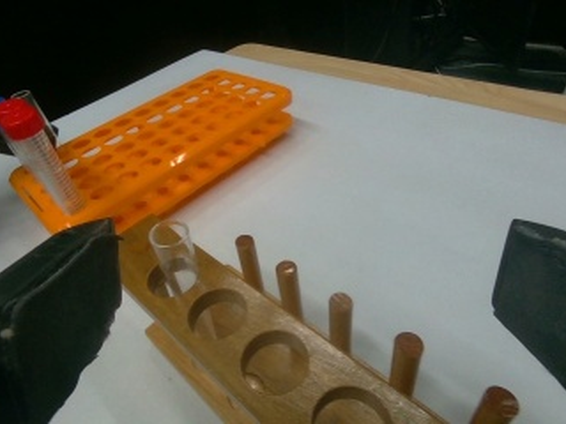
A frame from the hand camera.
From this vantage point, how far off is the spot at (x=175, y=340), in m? 0.140
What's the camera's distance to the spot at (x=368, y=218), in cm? 29.5
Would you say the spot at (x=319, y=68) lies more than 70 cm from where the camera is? No
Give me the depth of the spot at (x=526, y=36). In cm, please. 142.3
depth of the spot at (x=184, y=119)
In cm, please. 35.2
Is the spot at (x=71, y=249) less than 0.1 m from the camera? Yes
